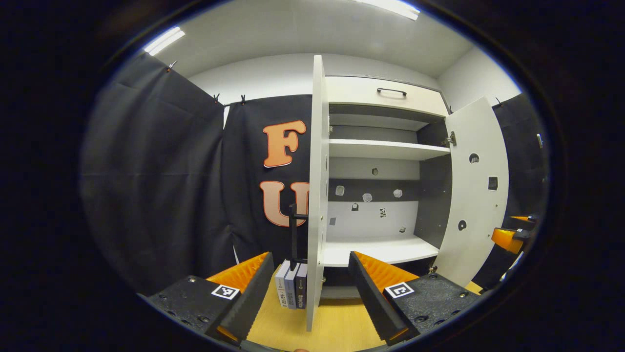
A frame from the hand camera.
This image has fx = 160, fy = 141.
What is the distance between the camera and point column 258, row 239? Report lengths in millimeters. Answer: Point column 258, row 239 lies at roughly 792 mm from the camera.
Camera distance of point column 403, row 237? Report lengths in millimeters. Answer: Relative to the camera, point column 403, row 237 sits at a depth of 561 mm.
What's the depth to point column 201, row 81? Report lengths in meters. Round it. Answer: The z-distance from the camera to point column 201, row 81 is 0.81 m.
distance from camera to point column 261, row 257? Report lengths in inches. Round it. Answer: From the lens, point column 261, row 257 is about 5 in away.
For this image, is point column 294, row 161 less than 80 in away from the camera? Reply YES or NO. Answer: YES
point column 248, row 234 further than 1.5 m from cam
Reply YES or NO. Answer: NO
